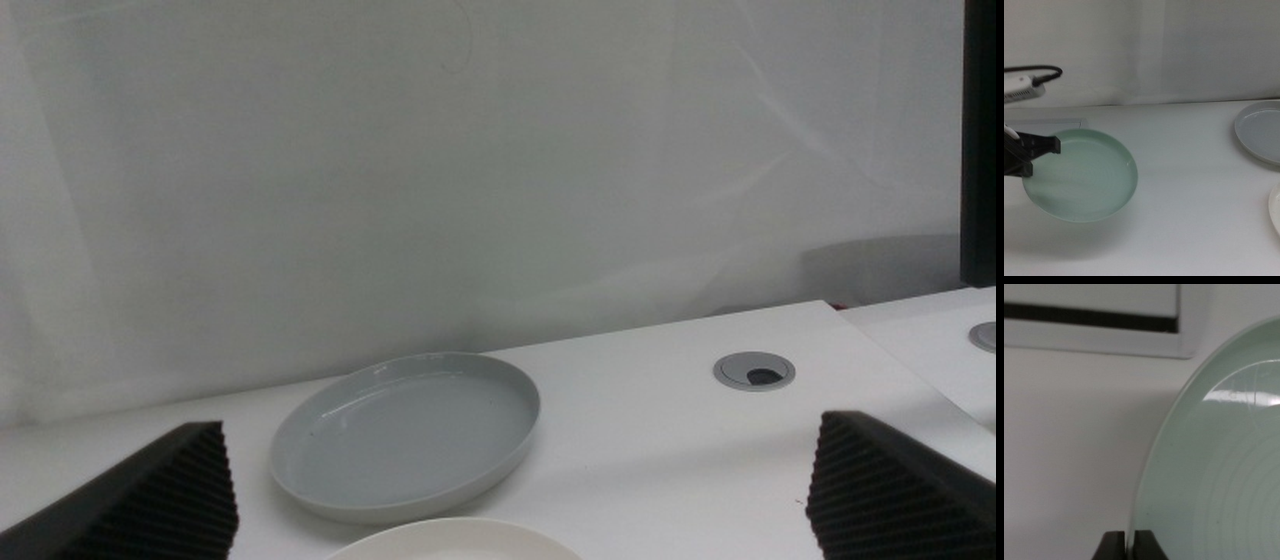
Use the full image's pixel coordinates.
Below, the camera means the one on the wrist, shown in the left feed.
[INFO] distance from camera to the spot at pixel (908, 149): 63.8 centimeters
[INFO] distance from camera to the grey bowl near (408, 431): 50.6 centimeters
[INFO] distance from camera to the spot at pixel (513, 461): 43.0 centimeters
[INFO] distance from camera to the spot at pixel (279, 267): 58.5 centimeters
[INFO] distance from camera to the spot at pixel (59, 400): 61.0 centimeters
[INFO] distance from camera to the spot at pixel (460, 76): 55.3 centimeters
